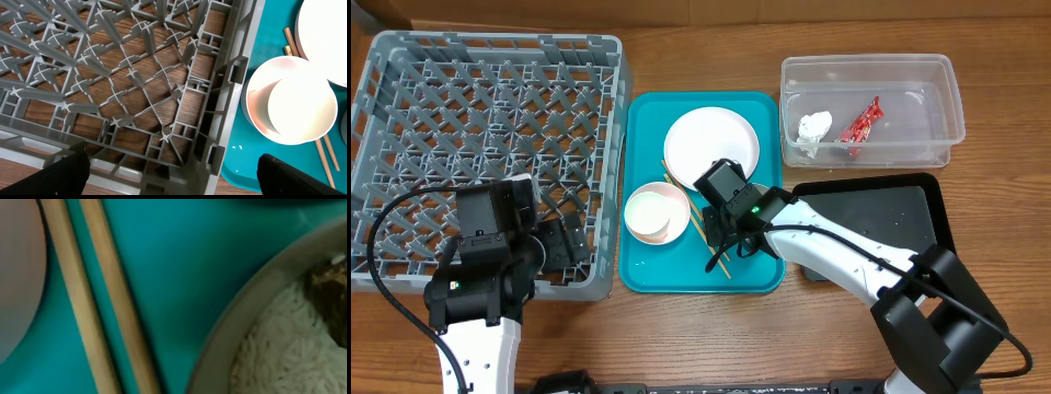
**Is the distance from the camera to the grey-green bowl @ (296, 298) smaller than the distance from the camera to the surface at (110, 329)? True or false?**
True.

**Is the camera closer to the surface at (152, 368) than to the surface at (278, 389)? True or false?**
False.

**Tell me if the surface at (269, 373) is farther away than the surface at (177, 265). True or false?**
False.

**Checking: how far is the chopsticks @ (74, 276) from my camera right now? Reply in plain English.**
I'd estimate 0.137m.

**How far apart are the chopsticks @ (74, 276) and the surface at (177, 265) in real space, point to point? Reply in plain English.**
Just about 0.036m.

